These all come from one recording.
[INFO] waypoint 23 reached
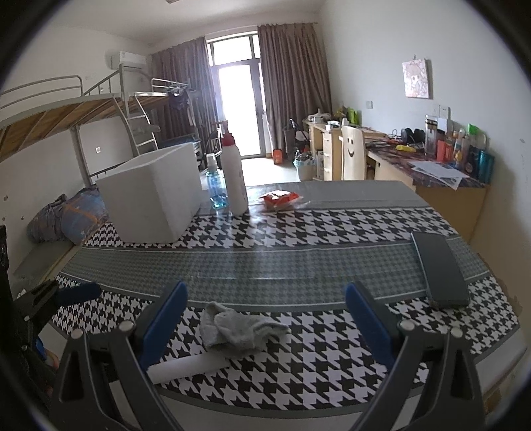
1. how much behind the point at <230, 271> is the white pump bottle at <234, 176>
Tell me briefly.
97 millimeters.
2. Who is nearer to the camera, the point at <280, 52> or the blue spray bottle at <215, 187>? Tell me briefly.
The blue spray bottle at <215, 187>, I think.
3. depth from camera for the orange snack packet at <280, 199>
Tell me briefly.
Its depth is about 423 millimeters.
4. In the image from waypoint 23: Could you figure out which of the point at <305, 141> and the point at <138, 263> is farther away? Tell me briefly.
The farther one is the point at <305, 141>.
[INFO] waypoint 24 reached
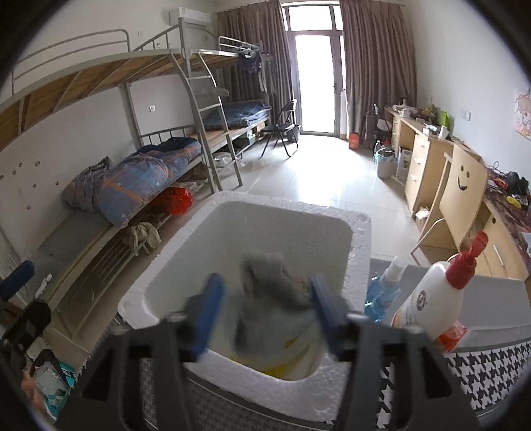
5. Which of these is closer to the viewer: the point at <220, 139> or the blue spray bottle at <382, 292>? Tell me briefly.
The blue spray bottle at <382, 292> is the nearer one.
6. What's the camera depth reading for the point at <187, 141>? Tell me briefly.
Roughly 1610 millimeters.
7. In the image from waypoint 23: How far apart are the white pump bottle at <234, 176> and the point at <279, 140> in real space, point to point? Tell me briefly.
I'd say 3440 millimeters.
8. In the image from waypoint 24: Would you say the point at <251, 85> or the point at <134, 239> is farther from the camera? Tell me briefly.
The point at <251, 85> is further away.
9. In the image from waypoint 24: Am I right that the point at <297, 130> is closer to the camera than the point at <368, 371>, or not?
no
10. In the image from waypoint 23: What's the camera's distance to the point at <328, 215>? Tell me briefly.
395 millimeters from the camera.
